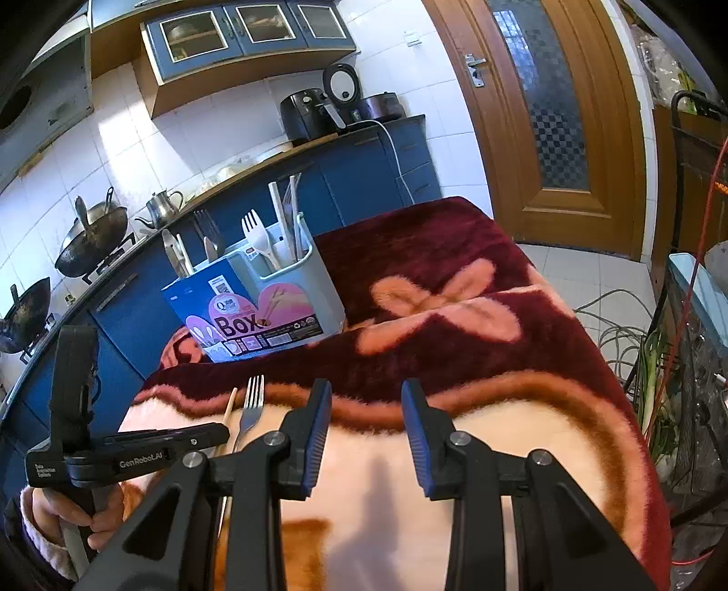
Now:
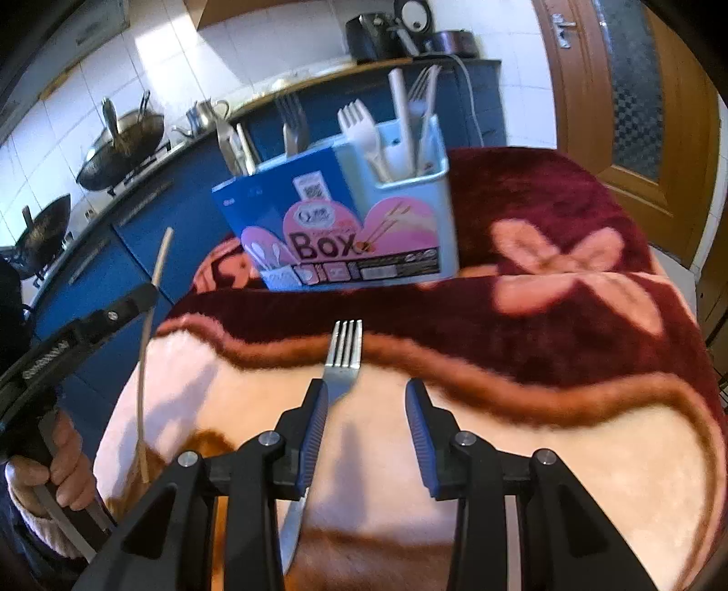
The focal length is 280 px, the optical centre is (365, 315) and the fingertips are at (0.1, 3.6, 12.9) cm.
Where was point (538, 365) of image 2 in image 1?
[383, 387]
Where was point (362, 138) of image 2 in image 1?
[257, 240]
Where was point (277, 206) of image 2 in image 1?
[204, 299]
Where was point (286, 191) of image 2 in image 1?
[207, 289]
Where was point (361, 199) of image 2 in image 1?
[253, 289]
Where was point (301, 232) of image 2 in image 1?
[222, 317]
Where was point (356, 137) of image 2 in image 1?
[253, 240]
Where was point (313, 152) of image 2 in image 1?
[216, 262]
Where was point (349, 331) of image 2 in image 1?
[256, 384]
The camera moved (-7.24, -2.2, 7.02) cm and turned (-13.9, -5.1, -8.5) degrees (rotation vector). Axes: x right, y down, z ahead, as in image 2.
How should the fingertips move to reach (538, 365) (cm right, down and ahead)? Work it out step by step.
Same point in image 1: (383, 387)
Lens distortion: too large to triangulate
Estimated depth ≈ 13.6 cm
Right of the camera ≈ 9.9 cm
Down from the camera ≈ 2.9 cm
From the fingertips = (right, down, depth) - fingertips = (9.9, 2.9, 13.6) - (0.1, 3.6, 12.9) = (9.8, -0.7, 0.7) cm
If I closed now, would that point be between the fingertips? no
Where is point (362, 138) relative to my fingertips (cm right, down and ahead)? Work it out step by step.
Same point in image 1: (257, 240)
Lens distortion: too large to triangulate
Estimated depth ≈ 19.1 cm
Right of the camera ≈ -0.2 cm
Down from the camera ≈ -14.2 cm
From the fingertips = (right, down, depth) - fingertips = (-0.2, -14.2, 19.1) - (0.1, 3.6, 12.9) = (-0.3, -17.8, 6.2) cm
If I closed now, would that point be between the fingertips? no
